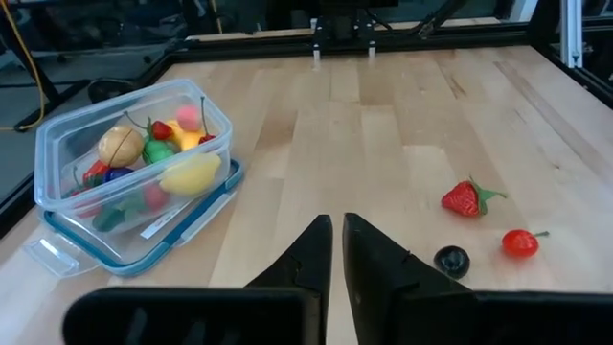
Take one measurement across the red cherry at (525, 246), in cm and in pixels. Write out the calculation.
Real size ≈ 2.2 cm
Opposite edges: (525, 230), (525, 258)
Apparent size = 258 - 230 = 28 px
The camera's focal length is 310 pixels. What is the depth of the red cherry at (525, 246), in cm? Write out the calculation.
Distance = focal length * real size / apparent size = 310 * 2.2 / 28 = 24.4 cm
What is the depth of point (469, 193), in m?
0.28
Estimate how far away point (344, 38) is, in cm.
59.6
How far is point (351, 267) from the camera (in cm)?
8.7
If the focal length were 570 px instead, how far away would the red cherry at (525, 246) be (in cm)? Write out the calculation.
Distance = focal length * real size / apparent size = 570 * 2.2 / 28 = 44.8 cm
